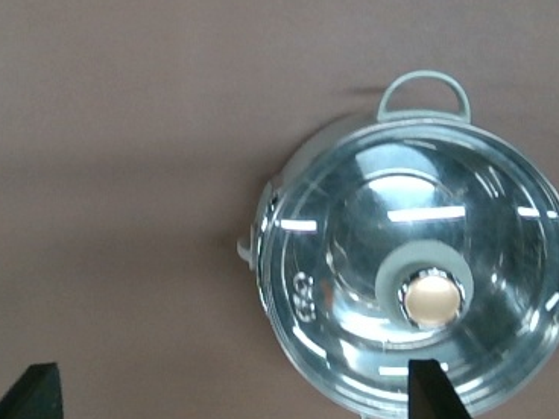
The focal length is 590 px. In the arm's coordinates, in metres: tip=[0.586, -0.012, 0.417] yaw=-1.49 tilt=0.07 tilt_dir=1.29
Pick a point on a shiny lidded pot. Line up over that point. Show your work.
Shiny lidded pot: pixel (415, 280)
Going straight down, the gripper lands at: (283, 199)
Offset right in the image ≈ 0.092 m
Offset up in the image ≈ -0.048 m
Image right, in the arm's axes = (cos(yaw), sin(yaw)) = (cos(-1.49), sin(-1.49)) = (0.081, -0.997)
Image up, in the arm's axes = (-sin(yaw), cos(yaw)) = (0.997, 0.081)
Move = offset right × image right + offset up × image up = 0.092 × (0.081, -0.997) + (-0.048) × (0.997, 0.081) = (-0.040, -0.096) m
New position = tip + move = (0.586, -0.012) + (-0.040, -0.096) = (0.546, -0.108) m
Distance to move = √((-0.040)² + (-0.096)²) = 0.104 m
Lined up before the move (within 0.02 m)? 0.104 ≥ 0.02, so no
